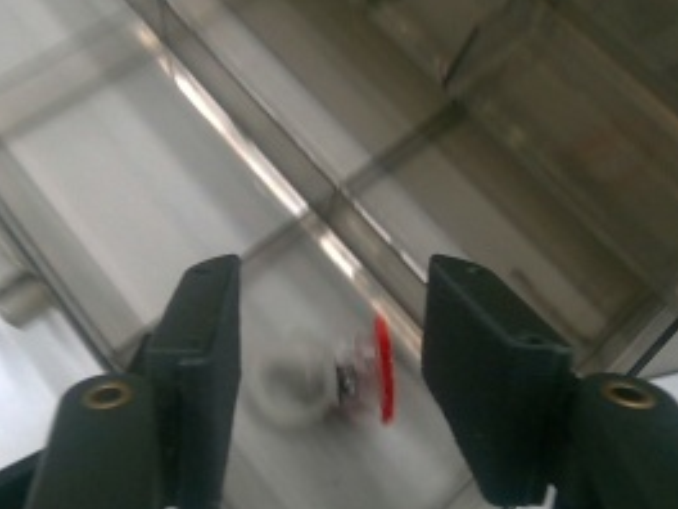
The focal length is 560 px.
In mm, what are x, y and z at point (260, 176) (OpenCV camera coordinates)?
(-22, -22, 154)

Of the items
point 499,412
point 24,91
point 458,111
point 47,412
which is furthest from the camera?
point 458,111

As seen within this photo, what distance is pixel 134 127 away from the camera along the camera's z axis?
0.15m

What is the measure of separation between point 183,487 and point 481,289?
5.2 centimetres

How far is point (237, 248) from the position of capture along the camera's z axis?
0.475 ft

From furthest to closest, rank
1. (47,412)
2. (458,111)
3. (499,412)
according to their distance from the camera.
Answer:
(458,111), (47,412), (499,412)

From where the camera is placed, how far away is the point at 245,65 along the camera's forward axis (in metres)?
0.17

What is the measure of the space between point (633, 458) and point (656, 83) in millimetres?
65

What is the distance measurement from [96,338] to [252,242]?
4.6 centimetres

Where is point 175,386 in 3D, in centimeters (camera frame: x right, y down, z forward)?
(-2.0, 1.6, 6.7)

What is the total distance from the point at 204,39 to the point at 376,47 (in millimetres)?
53

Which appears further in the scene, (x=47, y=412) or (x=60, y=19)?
(x=60, y=19)

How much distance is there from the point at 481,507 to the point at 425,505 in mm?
14

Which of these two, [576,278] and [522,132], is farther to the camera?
[576,278]

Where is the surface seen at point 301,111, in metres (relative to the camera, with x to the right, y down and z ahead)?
(-0.011, -0.042, 0.164)

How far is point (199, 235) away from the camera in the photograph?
0.14m

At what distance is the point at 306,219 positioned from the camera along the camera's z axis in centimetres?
15.2

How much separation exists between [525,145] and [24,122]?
128mm

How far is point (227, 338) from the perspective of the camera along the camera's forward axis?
0.08 meters

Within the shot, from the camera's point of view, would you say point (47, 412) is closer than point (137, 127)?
Yes

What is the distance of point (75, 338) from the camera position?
0.13 metres

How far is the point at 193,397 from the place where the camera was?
0.221 feet

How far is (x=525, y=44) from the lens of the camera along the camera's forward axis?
110mm
